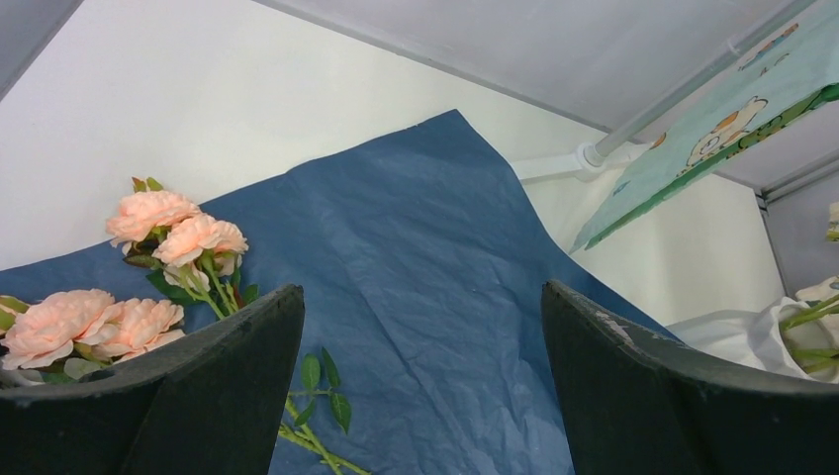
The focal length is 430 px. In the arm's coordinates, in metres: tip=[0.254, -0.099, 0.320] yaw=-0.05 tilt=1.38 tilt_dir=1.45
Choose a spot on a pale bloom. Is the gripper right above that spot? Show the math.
Pale bloom: at (68, 319)
Going straight down, the gripper lands at: (317, 398)
Error right in the image ≈ -0.185 m
Error up in the image ≈ 0.039 m
Image right, in the arm's axes = (cos(yaw), sin(yaw)) = (cos(-0.05), sin(-0.05)) = (0.999, -0.050)
Image up, in the arm's axes = (-sin(yaw), cos(yaw)) = (0.050, 0.999)
Move = error right × image right + error up × image up = -0.185 × (0.999, -0.050) + 0.039 × (0.050, 0.999) = (-0.183, 0.048) m
New position = tip + move = (0.254, -0.099) + (-0.183, 0.048) = (0.071, -0.051) m
Distance to move = √((-0.183)² + 0.048²) = 0.189 m
Lined up (within 0.02 m)? 0.189 ≥ 0.02, so no
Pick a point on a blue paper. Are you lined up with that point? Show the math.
Blue paper: at (397, 225)
Going straight down, the gripper lands at: (317, 398)
Error right in the image ≈ 0.076 m
Error up in the image ≈ 0.203 m
Image right, in the arm's axes = (cos(yaw), sin(yaw)) = (cos(-0.05), sin(-0.05)) = (0.999, -0.050)
Image up, in the arm's axes = (-sin(yaw), cos(yaw)) = (0.050, 0.999)
Move = error right × image right + error up × image up = 0.076 × (0.999, -0.050) + 0.203 × (0.050, 0.999) = (0.086, 0.199) m
New position = tip + move = (0.254, -0.099) + (0.086, 0.199) = (0.340, 0.100) m
Distance to move = √(0.086² + 0.199²) = 0.217 m
Lined up (within 0.02 m)? 0.217 ≥ 0.02, so no
